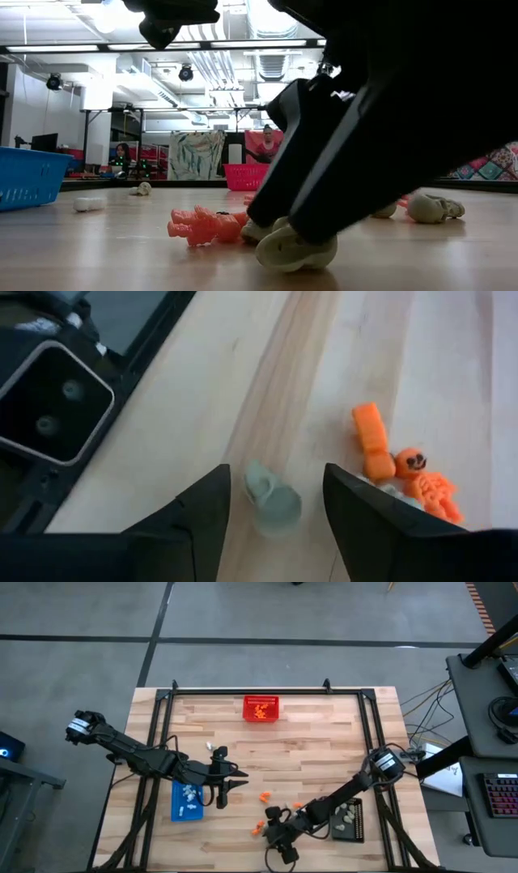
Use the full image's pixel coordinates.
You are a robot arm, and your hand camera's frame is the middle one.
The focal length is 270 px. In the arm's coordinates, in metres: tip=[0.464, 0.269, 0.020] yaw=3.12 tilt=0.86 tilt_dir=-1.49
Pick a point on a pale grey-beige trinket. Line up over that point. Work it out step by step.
Pale grey-beige trinket: at (273, 503)
Spot straight below the gripper: (283, 487)
Offset right in the image ≈ -0.005 m
Offset up in the image ≈ -0.007 m
Image right, in the arm's axes = (cos(yaw), sin(yaw)) = (cos(3.12), sin(3.12)) = (-1.000, 0.022)
Image up, in the arm's axes = (-sin(yaw), cos(yaw)) = (-0.022, -1.000)
Move = offset right × image right + offset up × image up = -0.005 × (-1.000, 0.022) + (-0.007) × (-0.022, -1.000) = (0.005, 0.007) m
Target = tip + move = (0.464, 0.269) + (0.005, 0.007) = (0.469, 0.276) m
Distance to move = √(0.005² + 0.007²) = 0.009 m
Lined up before the move (within 0.02 m)? 0.009 < 0.02, so yes
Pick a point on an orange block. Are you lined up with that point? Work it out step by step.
Orange block: at (372, 440)
Spot straight below the gripper: (283, 487)
Offset right in the image ≈ 0.040 m
Offset up in the image ≈ 0.017 m
Image right, in the arm's axes = (cos(yaw), sin(yaw)) = (cos(3.12), sin(3.12)) = (-1.000, 0.022)
Image up, in the arm's axes = (-sin(yaw), cos(yaw)) = (-0.022, -1.000)
Move = offset right × image right + offset up × image up = 0.040 × (-1.000, 0.022) + 0.017 × (-0.022, -1.000) = (-0.040, -0.016) m
Target = tip + move = (0.464, 0.269) + (-0.040, -0.016) = (0.424, 0.253) m
Distance to move = √((-0.040)² + (-0.016)²) = 0.043 m
Lined up (within 0.02 m)? 0.043 ≥ 0.02, so no
